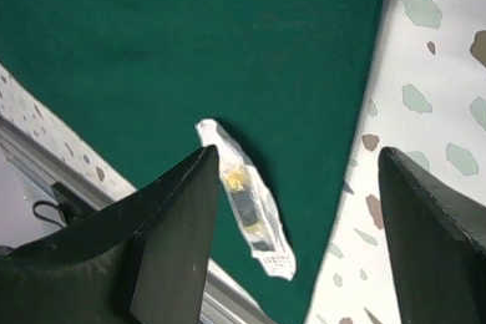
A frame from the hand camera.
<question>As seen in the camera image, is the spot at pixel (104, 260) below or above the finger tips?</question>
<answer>below</answer>
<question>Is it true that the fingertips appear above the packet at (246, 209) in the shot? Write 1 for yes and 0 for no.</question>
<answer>1</answer>
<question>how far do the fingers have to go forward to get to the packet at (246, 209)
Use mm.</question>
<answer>66 mm</answer>
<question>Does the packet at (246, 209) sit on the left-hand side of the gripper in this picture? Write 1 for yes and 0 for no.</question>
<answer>1</answer>
